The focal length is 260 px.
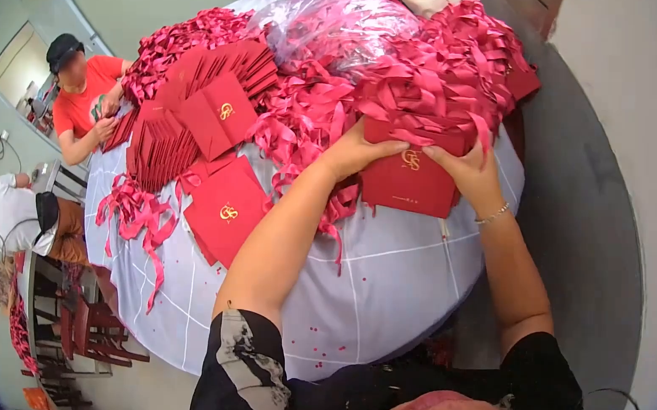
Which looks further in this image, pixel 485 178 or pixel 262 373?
pixel 485 178

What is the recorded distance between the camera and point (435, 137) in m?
0.305

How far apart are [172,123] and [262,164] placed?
0.839 feet

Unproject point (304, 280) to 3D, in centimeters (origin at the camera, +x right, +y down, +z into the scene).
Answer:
(-3.7, 11.9, 39.3)

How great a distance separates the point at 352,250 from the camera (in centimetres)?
39.2

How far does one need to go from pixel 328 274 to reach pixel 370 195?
0.464ft

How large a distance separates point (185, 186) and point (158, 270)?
0.625ft

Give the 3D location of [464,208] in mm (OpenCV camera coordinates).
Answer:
(219, 9, 378)

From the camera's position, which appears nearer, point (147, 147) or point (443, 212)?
point (443, 212)

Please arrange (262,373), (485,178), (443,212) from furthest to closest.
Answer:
(443,212) → (485,178) → (262,373)

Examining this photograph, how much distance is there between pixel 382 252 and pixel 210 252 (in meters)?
0.300

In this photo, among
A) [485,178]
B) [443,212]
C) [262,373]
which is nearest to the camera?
[262,373]

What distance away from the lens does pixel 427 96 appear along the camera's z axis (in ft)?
0.886

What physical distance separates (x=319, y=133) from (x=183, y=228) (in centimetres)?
33.1

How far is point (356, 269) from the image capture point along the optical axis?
1.260ft

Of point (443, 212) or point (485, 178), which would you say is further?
point (443, 212)

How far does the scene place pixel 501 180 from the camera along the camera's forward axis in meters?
0.385

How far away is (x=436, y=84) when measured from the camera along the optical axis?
0.908 feet

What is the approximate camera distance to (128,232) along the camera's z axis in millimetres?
481

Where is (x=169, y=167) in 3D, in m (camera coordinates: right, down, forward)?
(-0.357, -0.077, 0.497)

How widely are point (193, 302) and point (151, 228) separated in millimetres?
195

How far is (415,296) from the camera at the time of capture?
0.348 metres

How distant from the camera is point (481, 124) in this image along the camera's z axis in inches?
10.37
